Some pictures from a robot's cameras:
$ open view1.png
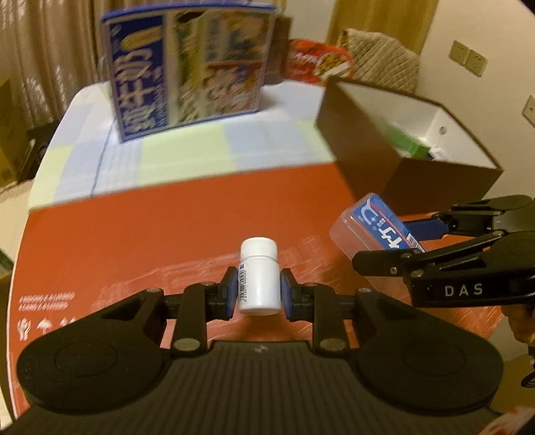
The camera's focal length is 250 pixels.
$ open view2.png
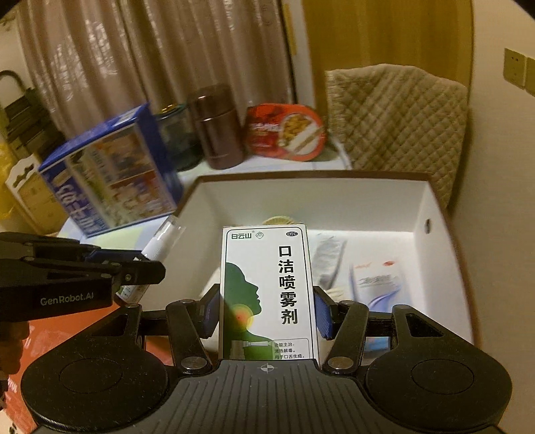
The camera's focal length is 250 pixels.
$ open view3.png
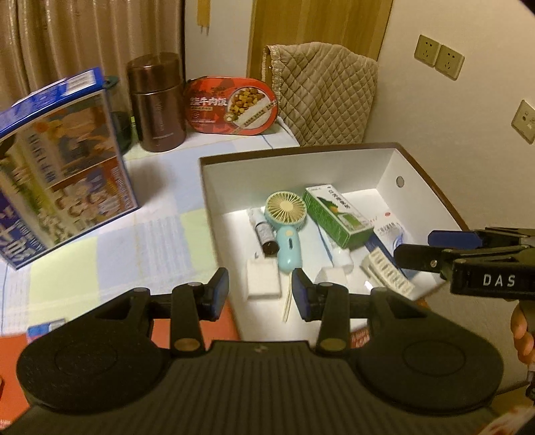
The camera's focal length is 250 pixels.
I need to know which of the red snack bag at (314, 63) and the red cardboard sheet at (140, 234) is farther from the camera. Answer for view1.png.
the red snack bag

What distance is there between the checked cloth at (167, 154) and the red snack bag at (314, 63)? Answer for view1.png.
about 48.9 centimeters

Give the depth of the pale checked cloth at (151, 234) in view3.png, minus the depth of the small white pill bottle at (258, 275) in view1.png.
21.8 centimeters

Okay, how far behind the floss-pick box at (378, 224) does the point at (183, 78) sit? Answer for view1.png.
about 18.4 centimeters

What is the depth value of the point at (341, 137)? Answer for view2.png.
about 57.7 centimeters

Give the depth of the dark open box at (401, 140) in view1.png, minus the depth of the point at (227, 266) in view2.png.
31.2 centimeters

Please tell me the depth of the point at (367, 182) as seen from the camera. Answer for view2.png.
about 31.2 centimeters

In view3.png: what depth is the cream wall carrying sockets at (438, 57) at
about 49.4 centimeters

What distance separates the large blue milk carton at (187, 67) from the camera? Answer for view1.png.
about 33.5 centimeters

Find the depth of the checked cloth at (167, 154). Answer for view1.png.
about 36.8 centimeters

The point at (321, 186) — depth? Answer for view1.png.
about 37.2 centimeters

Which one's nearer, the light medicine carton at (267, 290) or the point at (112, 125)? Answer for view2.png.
the light medicine carton at (267, 290)

